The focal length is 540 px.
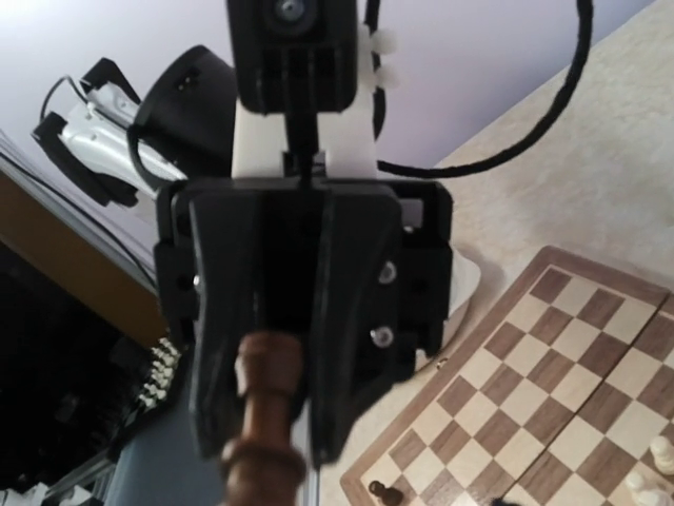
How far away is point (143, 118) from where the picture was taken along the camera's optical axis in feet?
0.754

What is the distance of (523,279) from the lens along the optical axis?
46.5cm

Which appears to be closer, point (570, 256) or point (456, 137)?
point (570, 256)

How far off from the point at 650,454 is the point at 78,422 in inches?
136.23

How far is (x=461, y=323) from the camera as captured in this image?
0.522 m

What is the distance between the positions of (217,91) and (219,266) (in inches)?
5.07

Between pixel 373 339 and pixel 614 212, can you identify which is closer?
pixel 373 339

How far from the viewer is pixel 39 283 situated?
319.3cm

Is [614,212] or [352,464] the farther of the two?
[352,464]

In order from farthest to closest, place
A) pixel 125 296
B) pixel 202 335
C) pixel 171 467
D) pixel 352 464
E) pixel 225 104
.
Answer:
pixel 125 296, pixel 171 467, pixel 352 464, pixel 225 104, pixel 202 335

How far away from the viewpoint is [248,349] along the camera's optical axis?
4.20 inches

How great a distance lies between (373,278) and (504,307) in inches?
14.30

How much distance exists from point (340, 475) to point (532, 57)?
2.046 feet

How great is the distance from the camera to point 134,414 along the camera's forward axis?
92.3 centimetres

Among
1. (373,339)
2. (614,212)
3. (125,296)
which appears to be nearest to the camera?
(373,339)

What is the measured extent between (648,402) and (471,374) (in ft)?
0.516

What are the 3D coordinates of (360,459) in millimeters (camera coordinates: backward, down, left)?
(-463, 184, -26)

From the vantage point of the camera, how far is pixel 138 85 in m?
0.736

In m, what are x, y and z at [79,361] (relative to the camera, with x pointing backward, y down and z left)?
(-3.309, 0.708, 1.662)

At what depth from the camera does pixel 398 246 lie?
0.485 ft

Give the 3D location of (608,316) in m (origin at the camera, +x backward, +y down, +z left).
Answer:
(-0.371, 0.047, -0.205)

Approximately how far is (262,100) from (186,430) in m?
0.742

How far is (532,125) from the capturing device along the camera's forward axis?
668 millimetres
